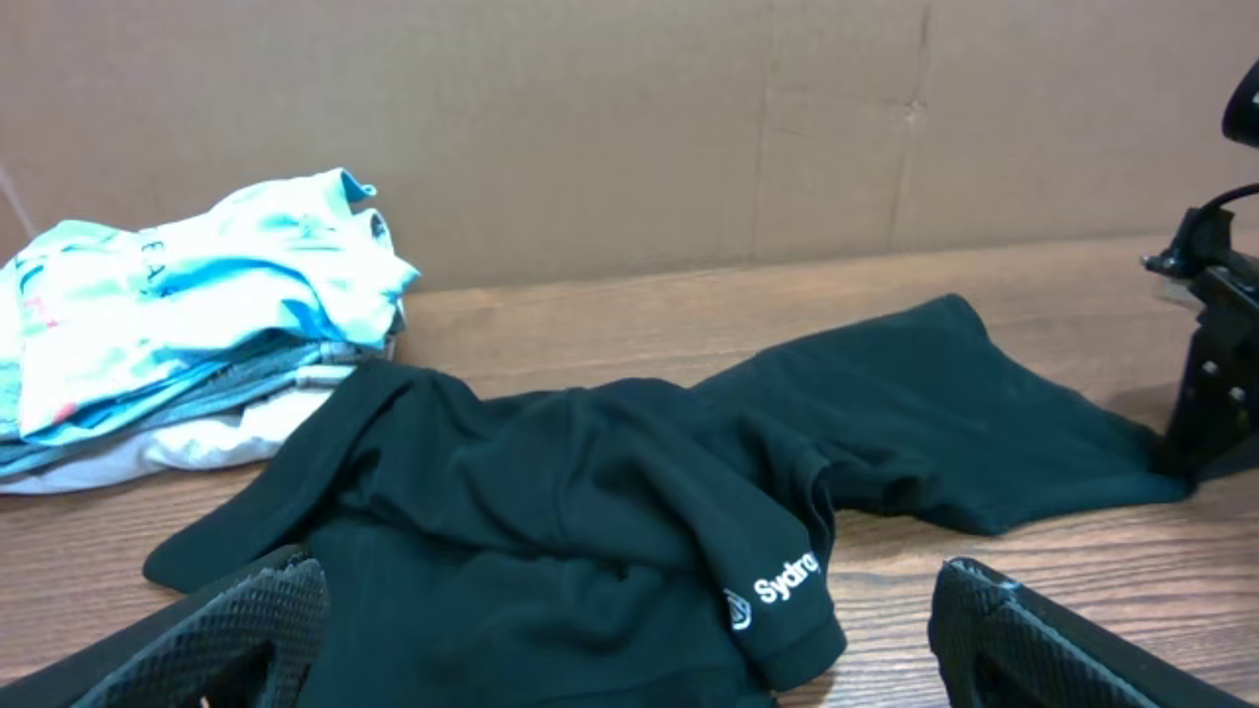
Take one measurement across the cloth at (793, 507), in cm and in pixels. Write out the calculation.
True size ~ 52.2 cm
Endpoints: (153, 580), (1148, 468)
Size in the image = sqrt((1148 - 153)**2 + (580 - 468)**2) = 1001 px
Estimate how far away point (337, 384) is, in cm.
39.7
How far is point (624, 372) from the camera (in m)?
0.472
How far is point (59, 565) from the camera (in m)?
0.327
